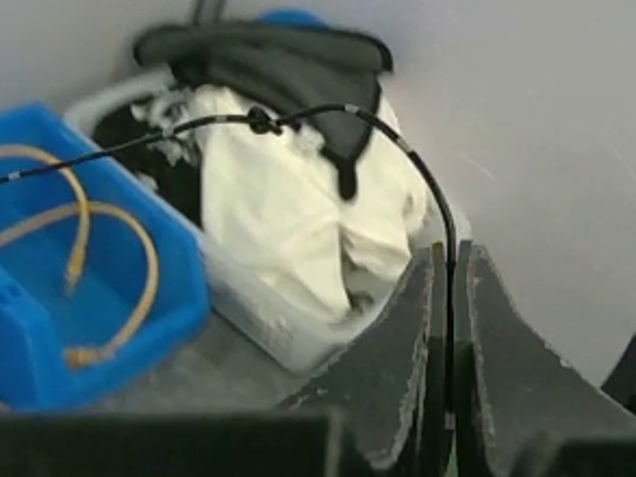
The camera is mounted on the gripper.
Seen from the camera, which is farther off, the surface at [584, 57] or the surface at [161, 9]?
surface at [161, 9]
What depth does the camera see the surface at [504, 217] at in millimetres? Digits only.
861
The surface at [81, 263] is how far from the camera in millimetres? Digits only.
781
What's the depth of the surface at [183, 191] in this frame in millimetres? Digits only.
804
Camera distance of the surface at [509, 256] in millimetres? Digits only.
877
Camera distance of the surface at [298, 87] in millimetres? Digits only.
803
